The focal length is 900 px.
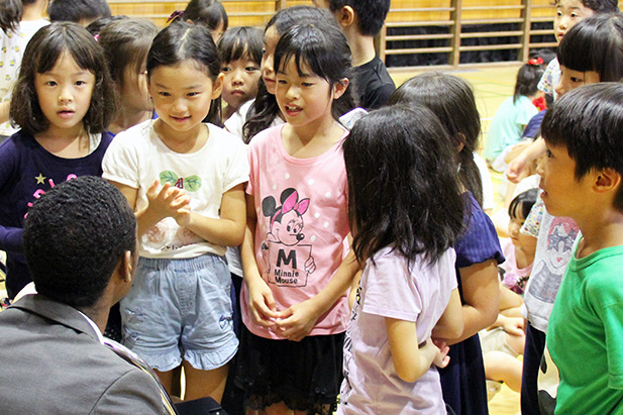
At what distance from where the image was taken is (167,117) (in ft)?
6.50

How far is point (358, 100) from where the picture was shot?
233 cm

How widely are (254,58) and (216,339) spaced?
0.96 m

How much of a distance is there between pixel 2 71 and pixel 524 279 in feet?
7.03

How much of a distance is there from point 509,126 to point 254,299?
12.8ft

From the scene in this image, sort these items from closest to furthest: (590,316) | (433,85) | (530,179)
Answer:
(590,316), (433,85), (530,179)

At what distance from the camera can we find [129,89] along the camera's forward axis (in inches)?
94.2

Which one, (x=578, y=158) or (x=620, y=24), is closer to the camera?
(x=578, y=158)

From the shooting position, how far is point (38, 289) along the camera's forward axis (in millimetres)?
1224

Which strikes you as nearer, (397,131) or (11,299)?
(397,131)

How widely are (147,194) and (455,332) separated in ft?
2.16

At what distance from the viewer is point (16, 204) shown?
6.81 ft

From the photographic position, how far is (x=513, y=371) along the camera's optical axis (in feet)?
9.07

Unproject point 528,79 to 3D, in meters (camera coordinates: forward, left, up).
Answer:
(5.40, -1.27, 0.75)

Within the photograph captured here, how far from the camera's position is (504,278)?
309cm

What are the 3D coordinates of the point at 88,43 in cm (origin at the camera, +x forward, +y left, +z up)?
(211, 53, 39)

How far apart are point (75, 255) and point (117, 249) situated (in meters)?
0.07

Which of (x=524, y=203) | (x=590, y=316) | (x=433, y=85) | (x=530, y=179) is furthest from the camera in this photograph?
(x=530, y=179)

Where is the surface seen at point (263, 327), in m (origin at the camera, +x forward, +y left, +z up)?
(2.03, 0.11, -0.27)

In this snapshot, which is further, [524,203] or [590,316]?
[524,203]

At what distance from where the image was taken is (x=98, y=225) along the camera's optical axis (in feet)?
3.96

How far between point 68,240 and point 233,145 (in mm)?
895

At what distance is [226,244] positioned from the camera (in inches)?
79.8
